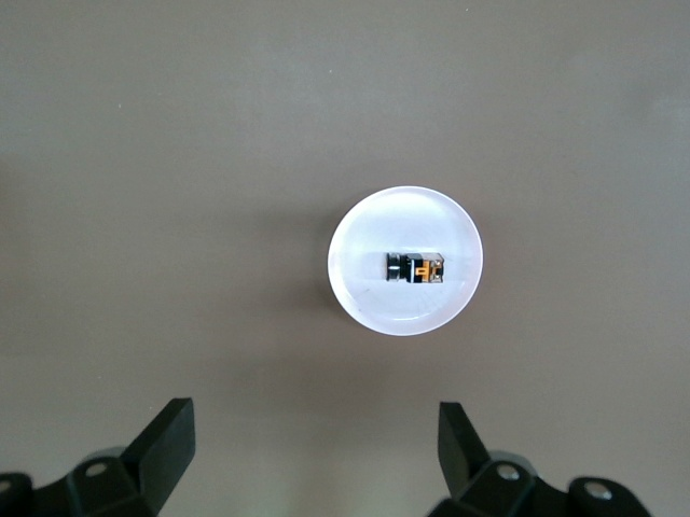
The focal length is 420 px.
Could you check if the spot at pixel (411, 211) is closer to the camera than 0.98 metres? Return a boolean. true
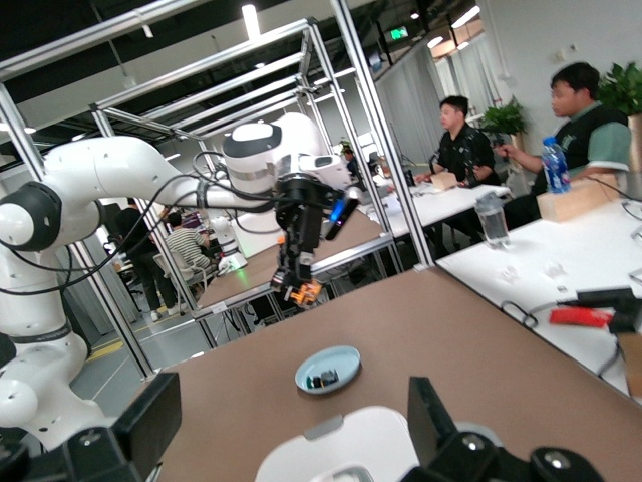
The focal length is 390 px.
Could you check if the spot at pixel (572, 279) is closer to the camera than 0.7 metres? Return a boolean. false
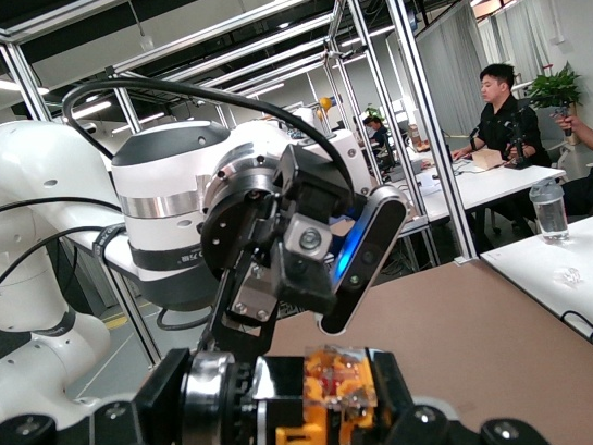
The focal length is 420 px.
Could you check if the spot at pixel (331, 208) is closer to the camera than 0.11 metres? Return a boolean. false
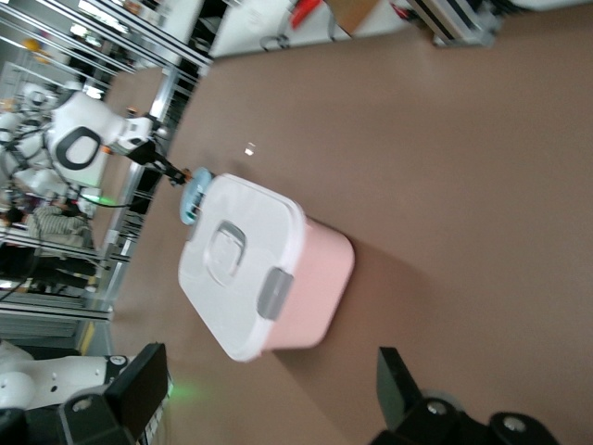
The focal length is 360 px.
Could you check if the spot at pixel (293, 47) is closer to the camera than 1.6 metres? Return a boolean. true
